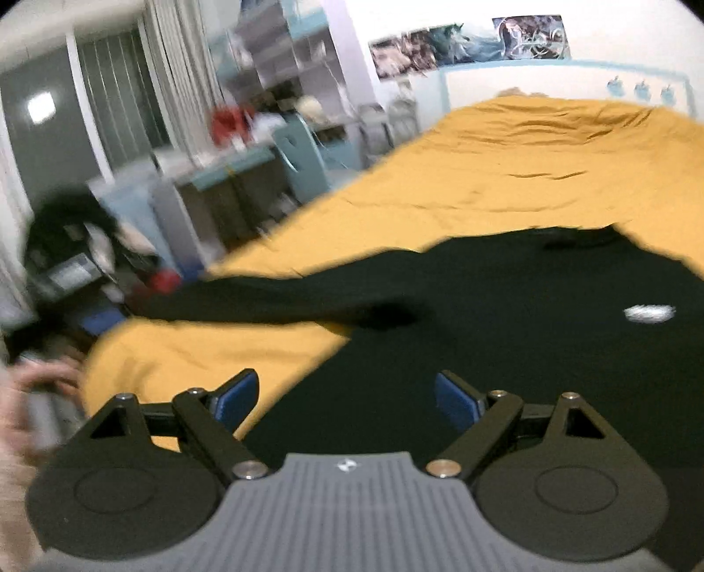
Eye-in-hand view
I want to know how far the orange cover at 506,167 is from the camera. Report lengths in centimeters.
91.2cm.

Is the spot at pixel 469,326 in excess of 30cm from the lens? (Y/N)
Y.

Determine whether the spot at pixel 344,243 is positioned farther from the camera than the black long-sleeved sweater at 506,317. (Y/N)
Y.

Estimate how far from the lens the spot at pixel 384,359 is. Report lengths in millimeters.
353mm.

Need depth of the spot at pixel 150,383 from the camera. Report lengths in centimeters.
35.3cm.

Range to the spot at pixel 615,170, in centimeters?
73.4cm.

